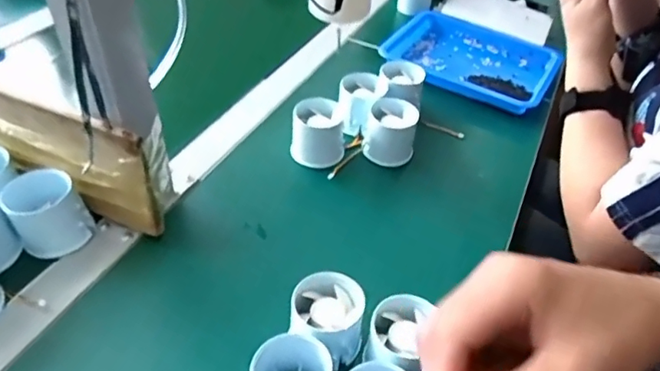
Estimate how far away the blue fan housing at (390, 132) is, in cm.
57.5
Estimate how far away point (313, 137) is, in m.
0.54
